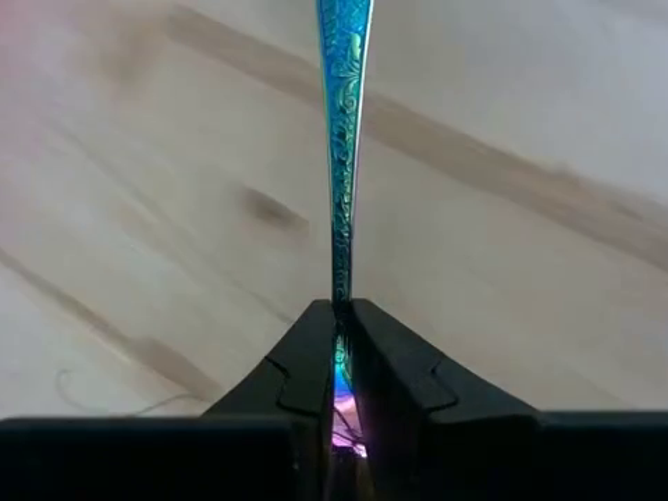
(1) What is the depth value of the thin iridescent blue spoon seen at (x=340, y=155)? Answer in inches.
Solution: approximately 4 inches
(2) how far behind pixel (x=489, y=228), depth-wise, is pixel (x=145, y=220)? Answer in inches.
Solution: approximately 1 inch
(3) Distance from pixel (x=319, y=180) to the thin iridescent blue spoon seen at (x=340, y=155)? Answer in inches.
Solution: approximately 2 inches
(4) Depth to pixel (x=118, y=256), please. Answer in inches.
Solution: approximately 6 inches
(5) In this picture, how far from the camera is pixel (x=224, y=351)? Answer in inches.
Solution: approximately 6 inches
